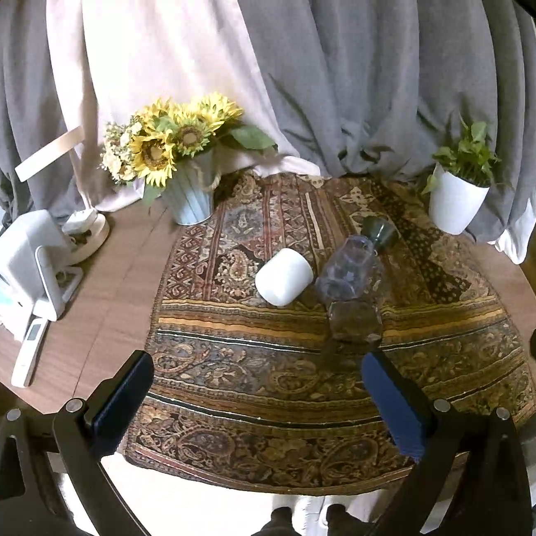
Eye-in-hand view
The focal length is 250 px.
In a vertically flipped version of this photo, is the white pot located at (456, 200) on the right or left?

Right.

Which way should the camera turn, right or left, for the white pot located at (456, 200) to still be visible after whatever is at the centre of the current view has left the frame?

Right.

